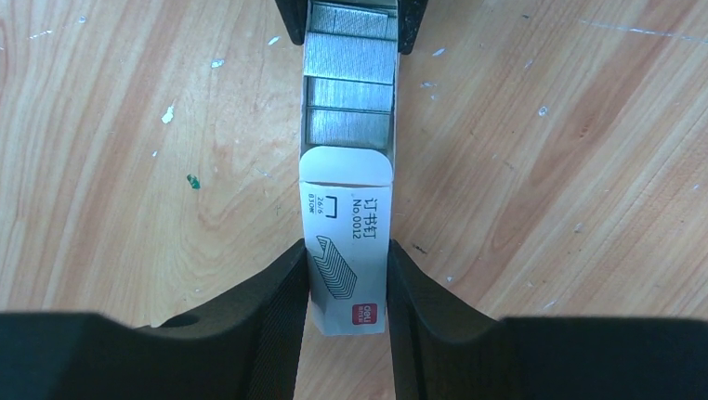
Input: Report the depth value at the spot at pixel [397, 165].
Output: Approximately 142 millimetres.
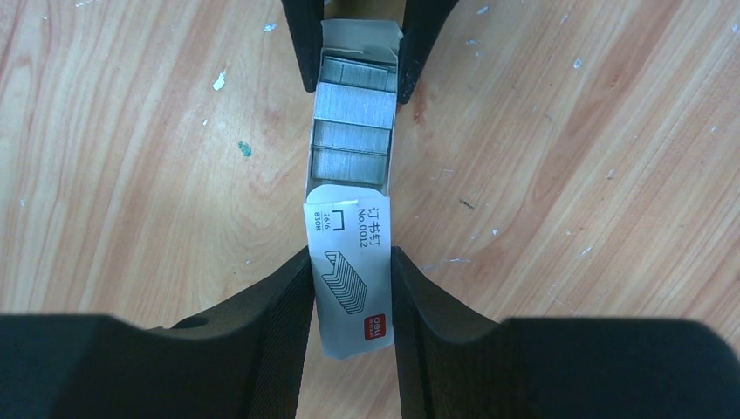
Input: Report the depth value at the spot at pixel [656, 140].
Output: Approximately 144 millimetres.
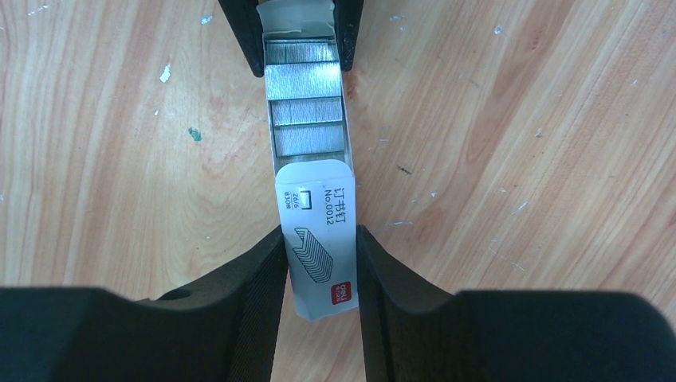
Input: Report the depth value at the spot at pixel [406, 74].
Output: Approximately 135 millimetres.
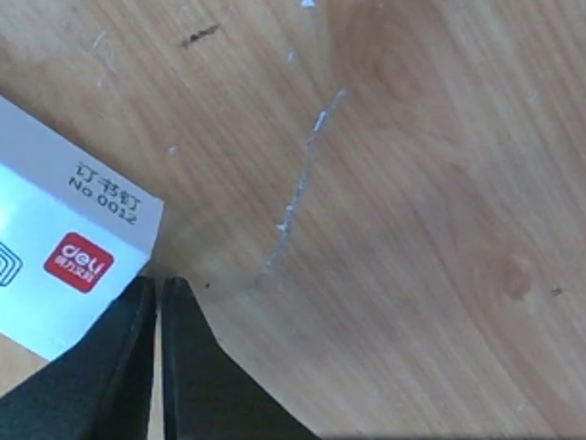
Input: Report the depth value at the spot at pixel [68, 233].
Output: Approximately 122 millimetres.
